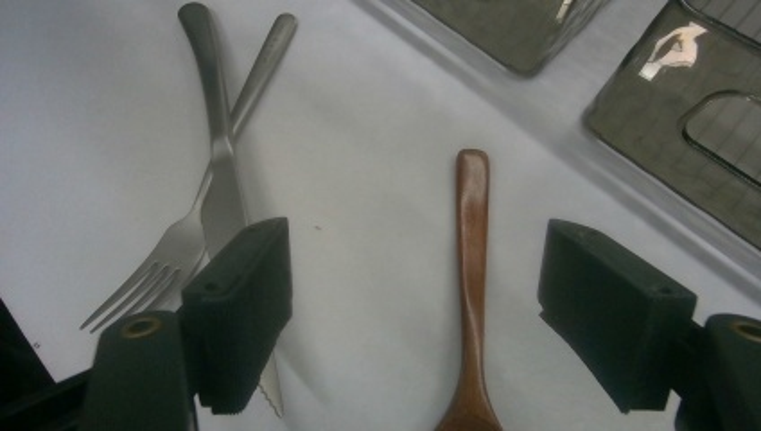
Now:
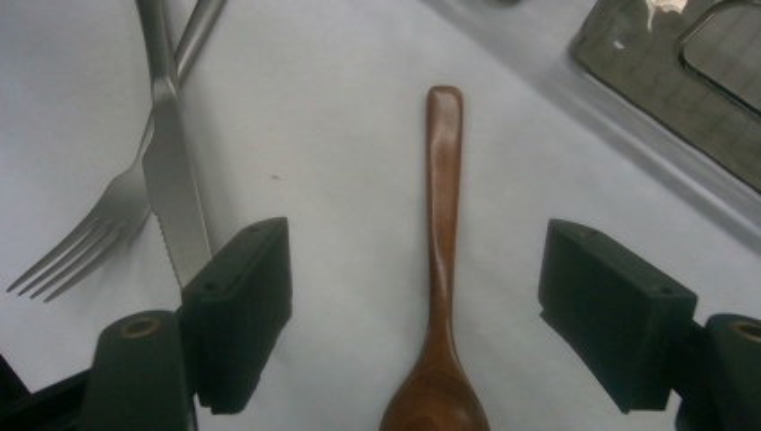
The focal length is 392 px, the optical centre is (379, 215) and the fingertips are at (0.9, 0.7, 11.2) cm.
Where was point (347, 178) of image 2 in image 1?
[383, 231]
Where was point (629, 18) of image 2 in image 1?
[634, 94]
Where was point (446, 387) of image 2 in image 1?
[478, 428]
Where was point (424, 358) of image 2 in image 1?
[457, 401]
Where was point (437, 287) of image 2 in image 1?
[469, 334]
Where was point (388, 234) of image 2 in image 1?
[422, 284]
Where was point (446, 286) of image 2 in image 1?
[477, 333]
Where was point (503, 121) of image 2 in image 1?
[525, 181]
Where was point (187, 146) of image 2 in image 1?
[242, 198]
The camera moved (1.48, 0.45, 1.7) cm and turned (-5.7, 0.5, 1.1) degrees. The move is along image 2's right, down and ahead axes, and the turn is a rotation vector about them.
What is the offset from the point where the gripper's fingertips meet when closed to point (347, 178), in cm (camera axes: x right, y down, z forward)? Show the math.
Same point in image 1: (383, 231)
Lens distortion: small
With the camera's turn undone = (383, 231) rotated by (5.7, -0.5, -1.1) degrees = (380, 192)
Parallax in x = 380 - 347 = 33 px
Pixels from centre = 380 - 379 = 1 px
Depth = (focal length * move right - pixels from centre * move ahead) / parallax = (392 * 1.48 - 1 * 1.7) / 33 = (580.16 - 1.7) / 33 = 578.46 / 33 = 17.5 cm
Right of the camera = (x - centre x) * depth / focal length = (347 - 379) * 17.5 / 392 = -1.4 cm
Down from the camera = (y - centre y) * depth / focal length = (178 - 215) * 17.5 / 392 = -1.7 cm
From the fingertips = (right, down, depth) - fingertips = (-1.4, -1.7, 17.5) - (0.9, 0.7, 11.2) = (-2.3, -2.4, 6.3) cm
If I closed now, would that point be between the fingertips? no
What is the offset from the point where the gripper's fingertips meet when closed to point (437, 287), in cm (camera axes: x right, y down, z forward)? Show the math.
Same point in image 1: (469, 334)
Lens distortion: small
With the camera's turn undone = (469, 334) rotated by (5.7, -0.5, -1.1) degrees = (465, 291)
Parallax in x = 465 - 437 = 28 px
Pixels from centre = 465 - 379 = 86 px
Depth = (focal length * move right - pixels from centre * move ahead) / parallax = (392 * 1.48 - 86 * 1.7) / 28 = (580.16 - 146.2) / 28 = 433.96 / 28 = 15.5 cm
Right of the camera = (x - centre x) * depth / focal length = (437 - 379) * 15.5 / 392 = 2.3 cm
Down from the camera = (y - centre y) * depth / focal length = (287 - 215) * 15.5 / 392 = 2.8 cm
From the fingertips = (right, down, depth) - fingertips = (2.3, 2.8, 15.5) - (0.9, 0.7, 11.2) = (1.4, 2.1, 4.3) cm
If I closed now, would that point be between the fingertips? no
